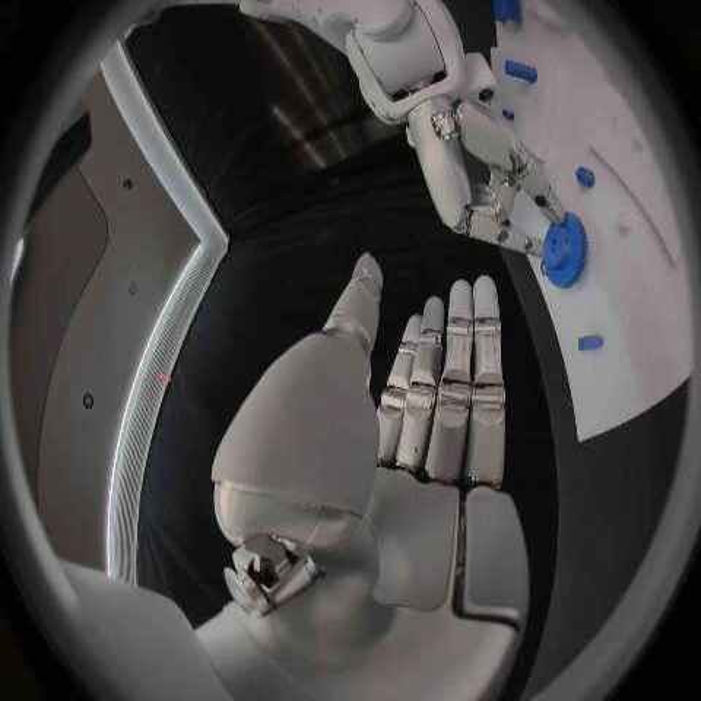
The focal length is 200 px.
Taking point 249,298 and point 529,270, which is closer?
point 529,270

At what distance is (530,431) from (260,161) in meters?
1.668

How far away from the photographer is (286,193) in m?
1.183

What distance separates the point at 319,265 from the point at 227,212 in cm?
101.1

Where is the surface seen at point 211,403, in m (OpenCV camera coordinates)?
(-0.689, 0.202, 0.798)

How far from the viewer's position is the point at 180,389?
2.931ft

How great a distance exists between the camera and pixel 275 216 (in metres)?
1.312

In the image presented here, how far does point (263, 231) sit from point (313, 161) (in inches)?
22.12

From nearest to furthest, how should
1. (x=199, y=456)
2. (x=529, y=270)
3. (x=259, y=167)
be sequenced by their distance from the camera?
(x=529, y=270), (x=199, y=456), (x=259, y=167)

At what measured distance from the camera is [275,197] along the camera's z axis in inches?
47.07

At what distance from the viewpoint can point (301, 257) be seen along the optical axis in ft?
3.377

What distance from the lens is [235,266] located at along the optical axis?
1.222m

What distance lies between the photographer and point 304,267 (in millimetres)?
986

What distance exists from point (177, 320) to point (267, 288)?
0.732 metres

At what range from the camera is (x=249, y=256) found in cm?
121.7

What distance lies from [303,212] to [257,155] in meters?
0.448

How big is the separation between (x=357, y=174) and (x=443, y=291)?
0.890 m

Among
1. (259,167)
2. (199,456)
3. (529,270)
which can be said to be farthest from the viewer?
(259,167)

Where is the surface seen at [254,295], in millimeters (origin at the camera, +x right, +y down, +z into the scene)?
(-557, -246, 1013)

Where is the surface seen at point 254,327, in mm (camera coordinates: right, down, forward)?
(-495, -92, 913)

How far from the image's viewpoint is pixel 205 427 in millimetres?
755

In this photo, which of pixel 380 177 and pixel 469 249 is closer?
pixel 469 249

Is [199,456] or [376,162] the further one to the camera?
[376,162]
